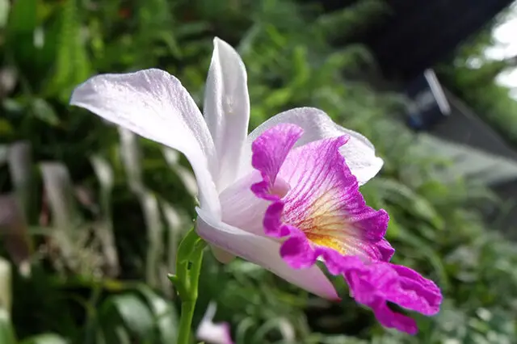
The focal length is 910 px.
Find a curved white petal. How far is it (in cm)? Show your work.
Location: (227, 110)
Edges: (225, 42), (227, 184)
Size in pixels = sqrt((227 - 225)^2 + (184 - 42)^2) = 142 px
Physical size: about 3.0 cm
Depth = focal length * physical size / size in pixels = 910 * 3.0 / 142 = 19.2 cm
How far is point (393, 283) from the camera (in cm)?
16.9
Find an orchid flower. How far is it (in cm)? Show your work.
Location: (271, 183)
Edges: (94, 77), (436, 309)
Size in pixels = sqrt((436 - 94)^2 + (309 - 77)^2) = 413 px
Physical size: about 8.2 cm
Depth = focal length * physical size / size in pixels = 910 * 8.2 / 413 = 18.1 cm
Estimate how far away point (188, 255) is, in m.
0.177
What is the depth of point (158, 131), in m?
0.175
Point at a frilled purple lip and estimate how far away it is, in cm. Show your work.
Location: (334, 224)
Edges: (259, 136), (416, 330)
Size in pixels = sqrt((416 - 259)^2 + (330 - 136)^2) = 250 px
Physical size: about 5.0 cm
Depth = focal length * physical size / size in pixels = 910 * 5.0 / 250 = 18.2 cm
